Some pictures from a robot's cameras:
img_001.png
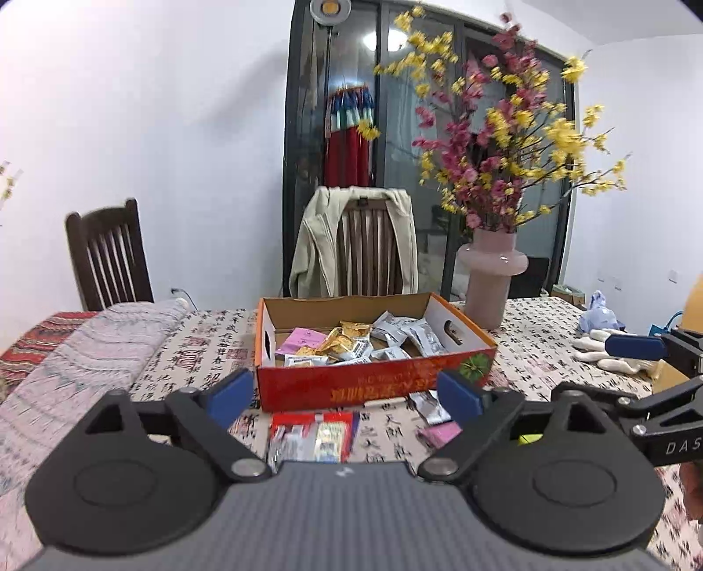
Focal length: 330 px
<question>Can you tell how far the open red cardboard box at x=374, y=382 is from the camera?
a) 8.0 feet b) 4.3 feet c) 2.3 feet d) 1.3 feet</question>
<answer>d</answer>
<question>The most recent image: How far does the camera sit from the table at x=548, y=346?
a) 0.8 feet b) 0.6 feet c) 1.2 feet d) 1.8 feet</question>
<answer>d</answer>
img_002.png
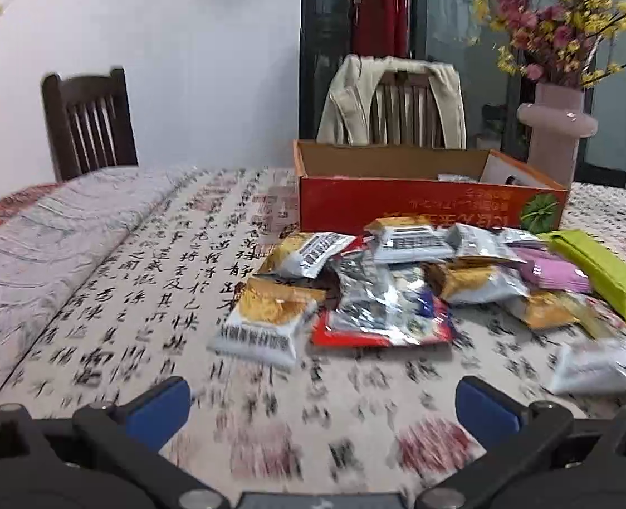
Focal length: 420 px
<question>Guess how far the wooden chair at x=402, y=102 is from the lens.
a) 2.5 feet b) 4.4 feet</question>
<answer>b</answer>
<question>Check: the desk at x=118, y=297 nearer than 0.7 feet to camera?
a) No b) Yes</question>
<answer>a</answer>
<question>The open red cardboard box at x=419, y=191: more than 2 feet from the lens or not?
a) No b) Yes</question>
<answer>a</answer>
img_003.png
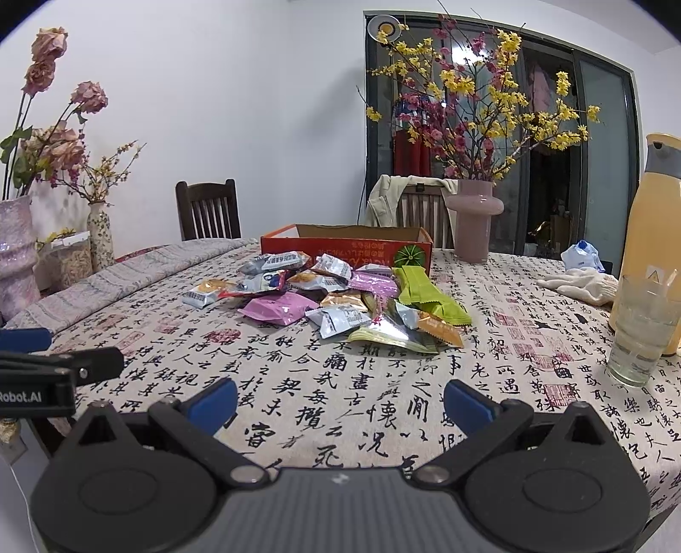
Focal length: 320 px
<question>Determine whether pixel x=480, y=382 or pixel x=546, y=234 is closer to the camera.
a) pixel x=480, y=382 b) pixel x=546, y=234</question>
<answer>a</answer>
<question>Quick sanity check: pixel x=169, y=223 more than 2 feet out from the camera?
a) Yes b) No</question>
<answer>a</answer>
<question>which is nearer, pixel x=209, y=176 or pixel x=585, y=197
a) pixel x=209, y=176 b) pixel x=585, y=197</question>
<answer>a</answer>
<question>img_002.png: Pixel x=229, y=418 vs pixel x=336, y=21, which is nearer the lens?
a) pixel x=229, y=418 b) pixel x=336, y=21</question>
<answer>a</answer>
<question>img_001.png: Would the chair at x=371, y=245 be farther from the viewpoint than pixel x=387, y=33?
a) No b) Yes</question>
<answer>a</answer>
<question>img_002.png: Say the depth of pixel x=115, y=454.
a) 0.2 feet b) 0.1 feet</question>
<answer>a</answer>
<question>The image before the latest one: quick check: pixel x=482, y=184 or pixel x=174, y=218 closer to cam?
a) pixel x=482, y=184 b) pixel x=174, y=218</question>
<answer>a</answer>
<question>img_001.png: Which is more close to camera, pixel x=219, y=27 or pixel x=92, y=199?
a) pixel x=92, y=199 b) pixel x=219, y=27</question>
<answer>a</answer>
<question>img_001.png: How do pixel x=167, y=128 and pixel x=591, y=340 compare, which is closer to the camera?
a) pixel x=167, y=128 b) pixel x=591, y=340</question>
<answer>b</answer>
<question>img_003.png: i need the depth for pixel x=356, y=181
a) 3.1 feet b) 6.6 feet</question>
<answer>b</answer>
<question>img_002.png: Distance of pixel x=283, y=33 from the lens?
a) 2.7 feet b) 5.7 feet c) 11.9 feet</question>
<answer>b</answer>
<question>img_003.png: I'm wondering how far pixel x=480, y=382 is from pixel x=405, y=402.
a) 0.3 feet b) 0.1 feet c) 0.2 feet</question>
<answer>a</answer>
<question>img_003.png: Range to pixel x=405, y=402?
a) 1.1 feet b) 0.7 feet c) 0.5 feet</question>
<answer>b</answer>
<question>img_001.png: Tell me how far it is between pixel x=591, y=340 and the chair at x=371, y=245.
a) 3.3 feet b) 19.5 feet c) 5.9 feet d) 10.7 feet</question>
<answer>a</answer>
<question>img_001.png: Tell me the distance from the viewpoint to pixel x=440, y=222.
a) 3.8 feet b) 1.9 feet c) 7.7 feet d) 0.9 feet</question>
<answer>c</answer>
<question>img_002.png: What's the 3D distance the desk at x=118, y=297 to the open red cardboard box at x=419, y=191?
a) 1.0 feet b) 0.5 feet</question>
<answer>a</answer>
